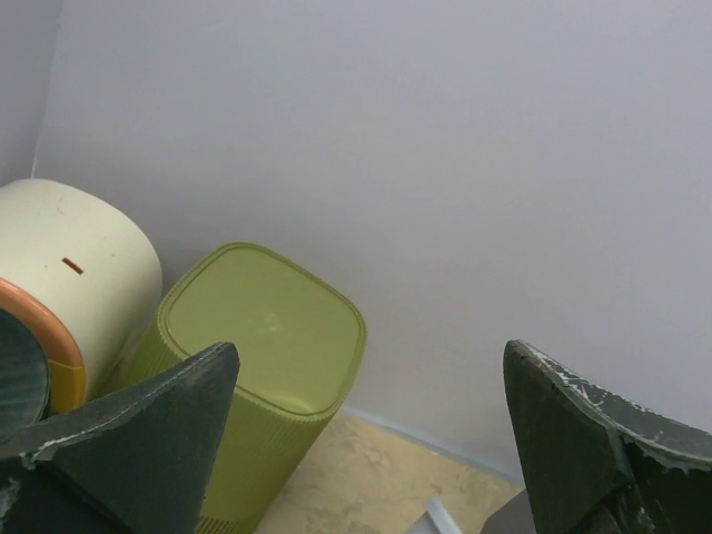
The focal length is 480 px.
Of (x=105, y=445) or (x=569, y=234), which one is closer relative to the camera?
(x=105, y=445)

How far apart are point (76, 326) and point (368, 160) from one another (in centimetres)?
36.1

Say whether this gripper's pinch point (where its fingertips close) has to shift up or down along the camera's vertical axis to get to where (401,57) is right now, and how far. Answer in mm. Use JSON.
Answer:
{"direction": "up", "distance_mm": 253}

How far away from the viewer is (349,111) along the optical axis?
559 mm

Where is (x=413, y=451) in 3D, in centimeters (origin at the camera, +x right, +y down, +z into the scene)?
(10.6, 33.6, 86.2)

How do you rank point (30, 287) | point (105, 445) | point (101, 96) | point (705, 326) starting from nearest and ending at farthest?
1. point (105, 445)
2. point (30, 287)
3. point (101, 96)
4. point (705, 326)

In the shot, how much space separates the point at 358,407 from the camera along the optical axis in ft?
2.830

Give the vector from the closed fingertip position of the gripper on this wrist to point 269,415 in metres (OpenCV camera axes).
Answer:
(-0.081, 0.107, 0.285)

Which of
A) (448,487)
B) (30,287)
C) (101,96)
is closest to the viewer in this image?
(30,287)

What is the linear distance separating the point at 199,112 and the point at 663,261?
2.086 feet

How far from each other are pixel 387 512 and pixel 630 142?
63.9 centimetres

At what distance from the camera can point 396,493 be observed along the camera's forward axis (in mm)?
785

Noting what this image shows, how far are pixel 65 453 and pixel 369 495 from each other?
2.526ft

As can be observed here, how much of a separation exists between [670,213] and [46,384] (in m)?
0.694

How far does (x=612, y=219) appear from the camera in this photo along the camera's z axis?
1.966 feet

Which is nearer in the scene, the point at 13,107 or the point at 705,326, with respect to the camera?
the point at 13,107

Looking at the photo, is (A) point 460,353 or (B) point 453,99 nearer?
(B) point 453,99

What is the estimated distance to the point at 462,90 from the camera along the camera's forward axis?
531 millimetres

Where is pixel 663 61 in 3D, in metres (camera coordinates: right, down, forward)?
(0.331, -0.221, 0.486)

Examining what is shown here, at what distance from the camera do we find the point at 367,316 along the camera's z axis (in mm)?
735

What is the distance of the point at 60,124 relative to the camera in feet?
2.004

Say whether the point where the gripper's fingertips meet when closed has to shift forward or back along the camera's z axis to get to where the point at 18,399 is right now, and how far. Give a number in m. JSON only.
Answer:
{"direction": "forward", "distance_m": 0.221}

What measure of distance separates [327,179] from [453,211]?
0.548 feet

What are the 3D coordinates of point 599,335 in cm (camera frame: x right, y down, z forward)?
(37.8, 10.6, 71.1)

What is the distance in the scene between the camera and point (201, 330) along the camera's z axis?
0.456 metres

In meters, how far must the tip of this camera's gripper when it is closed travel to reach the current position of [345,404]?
0.748

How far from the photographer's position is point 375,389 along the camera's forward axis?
83.2cm
